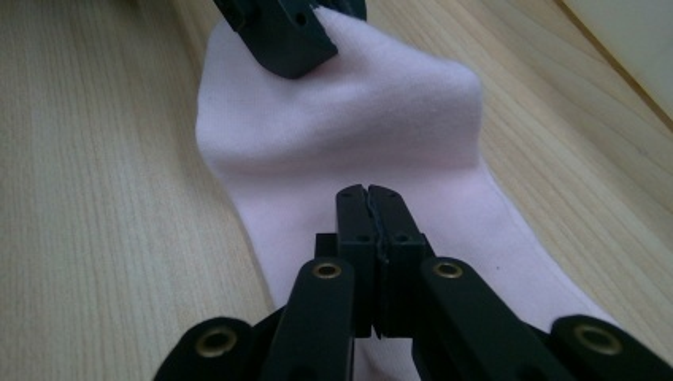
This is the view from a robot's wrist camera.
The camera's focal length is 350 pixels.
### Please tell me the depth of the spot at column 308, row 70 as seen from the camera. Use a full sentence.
From where the picture was taken, the spot at column 308, row 70 is about 8.6 centimetres away.

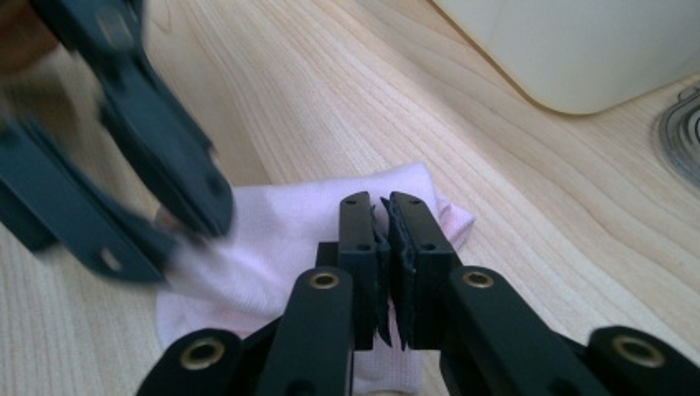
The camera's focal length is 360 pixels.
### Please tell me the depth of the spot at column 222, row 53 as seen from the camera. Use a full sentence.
From where the picture was taken, the spot at column 222, row 53 is about 18.3 centimetres away.

